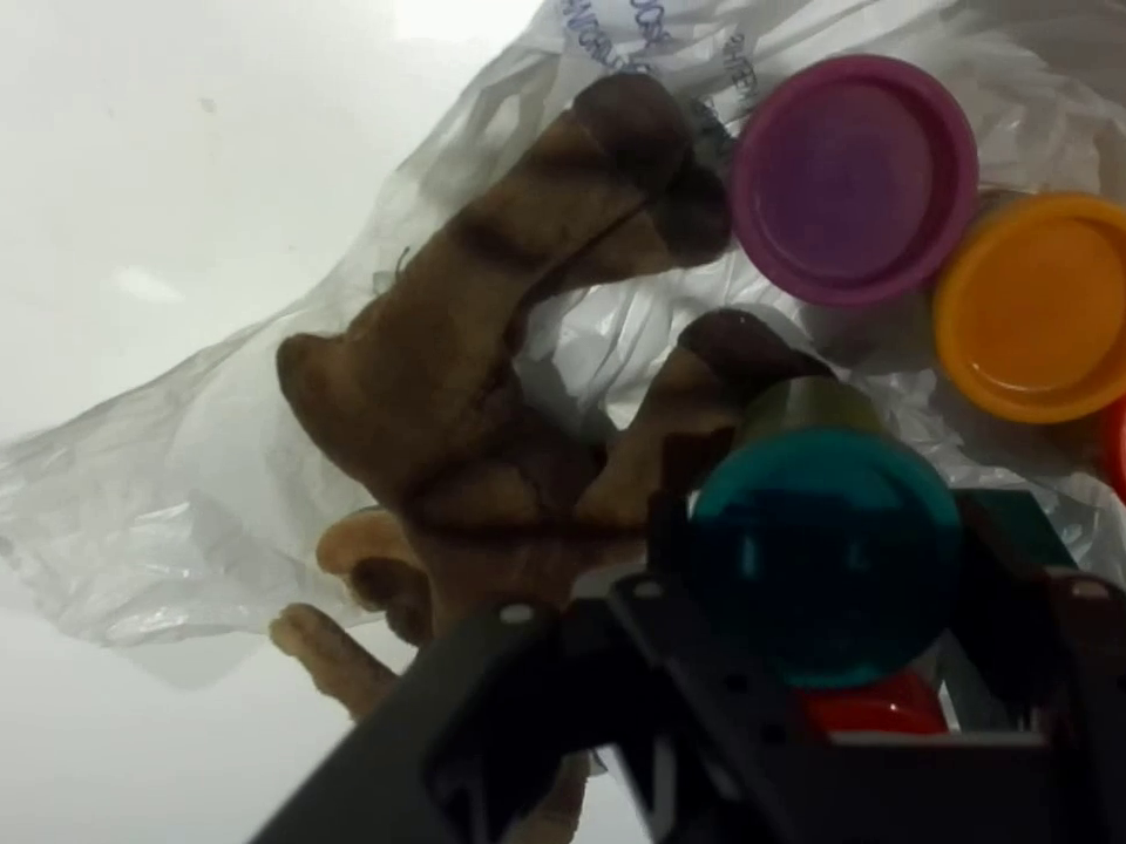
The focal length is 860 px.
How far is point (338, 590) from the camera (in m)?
0.280
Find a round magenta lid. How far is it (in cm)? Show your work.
Position in the image: (855, 165)
Endpoints: (855, 56), (855, 305)
Apparent size = 305 − 56 = 249 px
Actual size ≈ 5.0 cm
Depth = focal length × actual size ÷ apparent size = 860 × 5.0 ÷ 249 = 17.3 cm
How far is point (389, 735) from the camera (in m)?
0.094
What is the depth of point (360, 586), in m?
0.273
